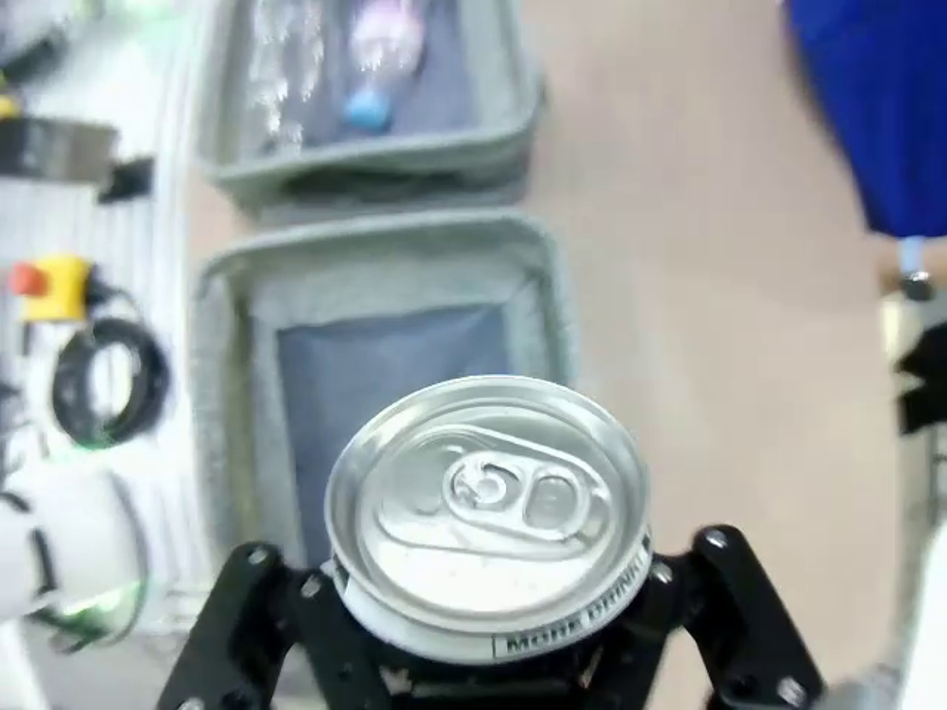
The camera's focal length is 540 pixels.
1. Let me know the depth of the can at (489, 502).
10.1 cm
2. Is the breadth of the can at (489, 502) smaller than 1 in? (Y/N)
N
